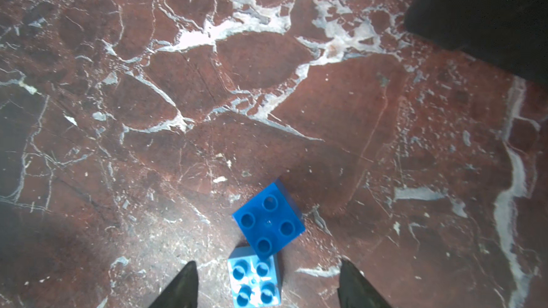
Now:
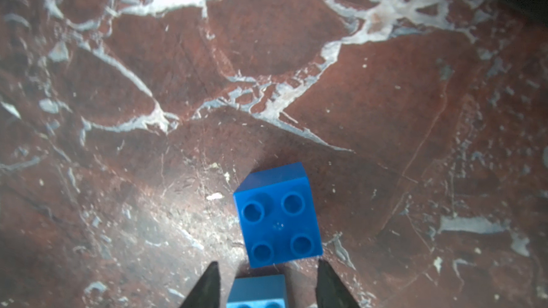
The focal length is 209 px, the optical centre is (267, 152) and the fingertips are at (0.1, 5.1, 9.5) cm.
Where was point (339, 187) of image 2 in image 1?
[314, 168]
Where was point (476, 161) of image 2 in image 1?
[414, 144]
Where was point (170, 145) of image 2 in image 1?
[187, 141]
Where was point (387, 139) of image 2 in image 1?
[347, 130]
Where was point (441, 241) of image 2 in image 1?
[397, 208]
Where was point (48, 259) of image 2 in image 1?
[83, 238]
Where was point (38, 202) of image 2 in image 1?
[82, 190]
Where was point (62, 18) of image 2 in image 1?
[116, 55]
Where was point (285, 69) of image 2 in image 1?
[271, 84]
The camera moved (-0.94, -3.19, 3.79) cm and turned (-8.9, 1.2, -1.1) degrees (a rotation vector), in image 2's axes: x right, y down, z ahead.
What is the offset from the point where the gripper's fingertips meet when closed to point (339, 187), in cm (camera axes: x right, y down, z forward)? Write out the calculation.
Match in image 1: (314, 168)
Lens distortion: small
Corrected for the turn = (314, 168) rotated by (8.9, -1.2, 1.1) degrees = (309, 136)
Disparity in y = 136 - 187 = -51 px
Pixels from centre = 136 - 152 = -16 px
Depth = (focal length × move down - pixels from centre × move ahead) / disparity = (209 × (-3.19) - (-16) × 3.79) / (-51) = (-666.71 - (-60.64)) / (-51) = -606.07 / (-51) = 11.9 cm
Right of the camera = (x - centre x) × depth / focal length = (339 - 267) × 11.9 / 209 = 4.1 cm
Down from the camera = (y - centre y) × depth / focal length = (187 - 152) × 11.9 / 209 = 2.0 cm
From the fingertips = (right, down, depth) - fingertips = (4.1, 2.0, 11.9) - (0.1, 5.1, 9.5) = (4.0, -3.1, 2.4) cm
Between the fingers? no
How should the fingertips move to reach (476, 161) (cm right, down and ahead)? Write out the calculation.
Match in image 1: (414, 144)
Lens distortion: small
Corrected for the turn = (414, 144) rotated by (8.9, -1.2, 1.1) degrees = (410, 114)
Disparity in x = 410 - 476 = -66 px
Pixels from centre = 410 - 267 = 143 px
Depth = (focal length × move right - pixels from centre × move ahead) / disparity = (209 × (-0.94) - 143 × 3.79) / (-66) = (-196.46 - 541.97) / (-66) = -738.43 / (-66) = 11.2 cm
Right of the camera = (x - centre x) × depth / focal length = (476 - 267) × 11.2 / 209 = 11.2 cm
Down from the camera = (y - centre y) × depth / focal length = (161 - 152) × 11.2 / 209 = 0.5 cm
From the fingertips = (right, down, depth) - fingertips = (11.2, 0.5, 11.2) - (0.1, 5.1, 9.5) = (11.1, -4.6, 1.7) cm
Between the fingers? no
